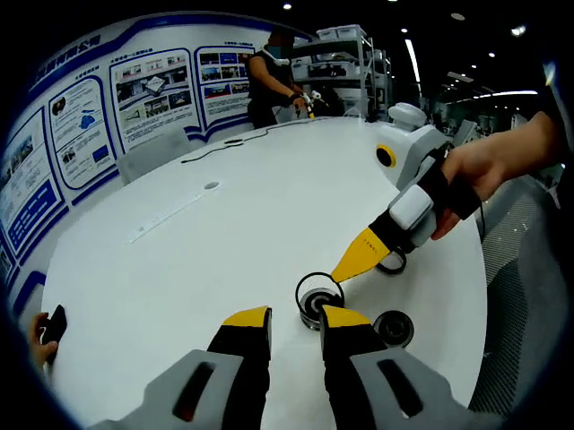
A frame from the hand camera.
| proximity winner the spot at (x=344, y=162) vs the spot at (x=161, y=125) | the spot at (x=344, y=162) |
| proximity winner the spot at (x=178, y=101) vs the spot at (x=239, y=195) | the spot at (x=239, y=195) |
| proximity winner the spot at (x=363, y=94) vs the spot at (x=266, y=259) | the spot at (x=266, y=259) |
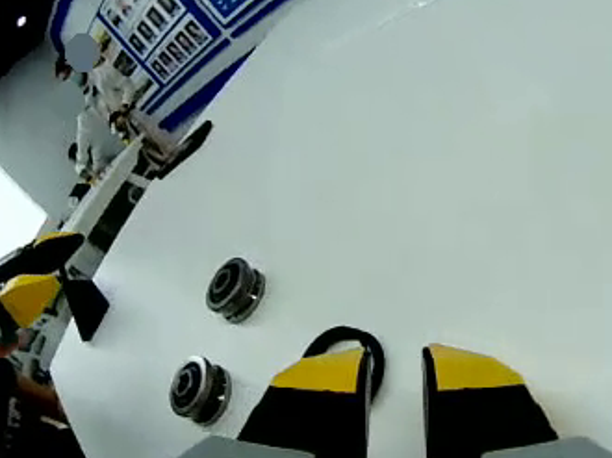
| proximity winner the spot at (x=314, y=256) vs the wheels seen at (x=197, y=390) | the wheels seen at (x=197, y=390) |
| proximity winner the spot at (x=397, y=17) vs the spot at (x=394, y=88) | the spot at (x=394, y=88) |
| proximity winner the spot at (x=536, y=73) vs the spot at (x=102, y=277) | the spot at (x=536, y=73) |
